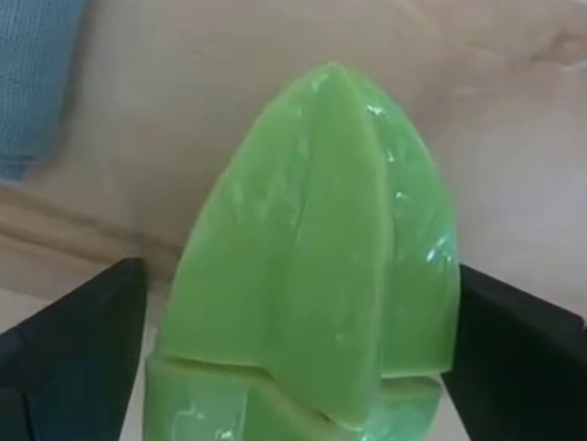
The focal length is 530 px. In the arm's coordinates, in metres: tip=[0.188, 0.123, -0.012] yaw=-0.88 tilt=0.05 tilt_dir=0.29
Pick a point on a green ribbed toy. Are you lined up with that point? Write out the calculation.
Green ribbed toy: at (313, 247)
Where the gripper would land: (285, 274)
Gap right in the picture ~ 0.000 m
Gap up in the picture ~ 0.019 m
Picture right, in the arm's axes = (cos(yaw), sin(yaw)) = (cos(-0.88), sin(-0.88)) = (0.637, -0.771)
Picture up, in the arm's axes = (-sin(yaw), cos(yaw)) = (0.771, 0.637)
Move = gap right * picture right + gap up * picture up = 0.000 * (0.637, -0.771) + 0.019 * (0.771, 0.637) = (0.015, 0.012) m
New position = tip + move = (0.188, 0.123) + (0.015, 0.012) = (0.203, 0.135) m
Length of the move = sqrt(0.015**2 + 0.012**2) = 0.019 m
Lined up (within 0.02 m)? 0.019 < 0.02, so yes
